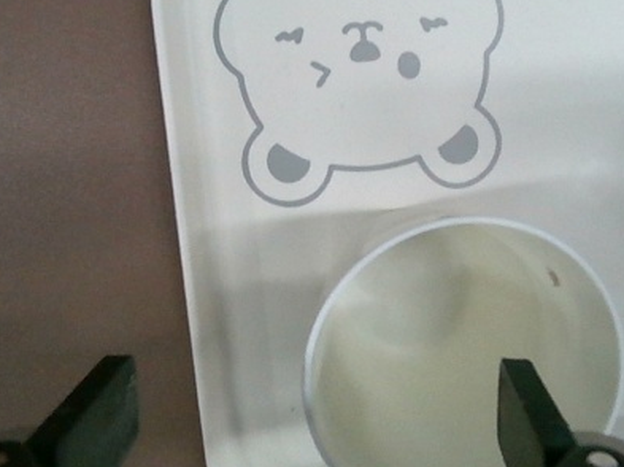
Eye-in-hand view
Suppose a hand presses on the camera-view left side of the cup and shoves it sideways; will the cup go toward the gripper or away from the gripper?
away from the gripper
Sorting the image centre and the cup by x descending, which comes first, the object or the centre?
the object
